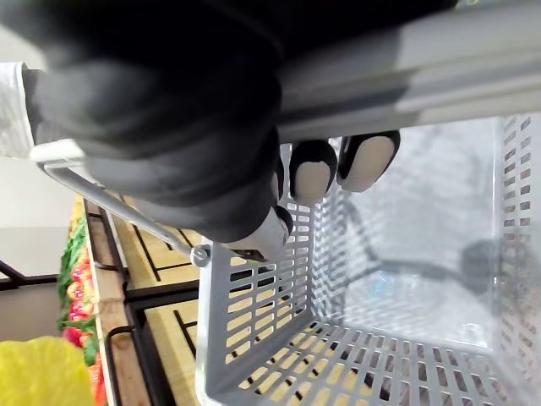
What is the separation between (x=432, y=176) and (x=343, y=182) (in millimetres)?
241

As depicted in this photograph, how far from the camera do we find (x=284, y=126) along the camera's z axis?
0.253ft

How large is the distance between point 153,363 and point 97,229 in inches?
26.64

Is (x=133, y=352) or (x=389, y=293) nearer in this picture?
(x=389, y=293)

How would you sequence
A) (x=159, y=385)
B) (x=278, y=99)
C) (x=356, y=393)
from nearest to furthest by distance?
(x=278, y=99), (x=356, y=393), (x=159, y=385)

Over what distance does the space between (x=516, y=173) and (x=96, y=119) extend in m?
0.315

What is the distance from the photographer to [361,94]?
6.6 cm

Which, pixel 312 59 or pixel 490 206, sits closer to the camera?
pixel 312 59

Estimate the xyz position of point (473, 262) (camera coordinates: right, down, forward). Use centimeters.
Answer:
(22.0, 5.1, 26.8)

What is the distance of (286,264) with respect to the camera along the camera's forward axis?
31.0 centimetres

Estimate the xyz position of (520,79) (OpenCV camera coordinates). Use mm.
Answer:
(58, -30, 56)

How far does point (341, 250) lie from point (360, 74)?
1.019 ft

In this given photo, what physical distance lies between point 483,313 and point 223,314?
26.3 cm

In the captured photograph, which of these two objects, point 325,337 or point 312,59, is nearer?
point 312,59

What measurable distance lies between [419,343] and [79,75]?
0.348 meters

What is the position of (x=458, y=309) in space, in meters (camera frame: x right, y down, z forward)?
(0.207, 0.102, 0.272)

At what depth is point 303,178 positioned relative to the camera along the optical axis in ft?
0.314

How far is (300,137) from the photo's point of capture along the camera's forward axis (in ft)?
0.274

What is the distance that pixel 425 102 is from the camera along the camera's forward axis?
0.065 metres

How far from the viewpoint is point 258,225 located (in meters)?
0.087

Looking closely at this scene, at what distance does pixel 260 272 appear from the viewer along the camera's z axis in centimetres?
28.9

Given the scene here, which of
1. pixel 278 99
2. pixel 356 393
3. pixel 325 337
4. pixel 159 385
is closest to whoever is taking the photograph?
pixel 278 99

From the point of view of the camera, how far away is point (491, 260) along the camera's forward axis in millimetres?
261
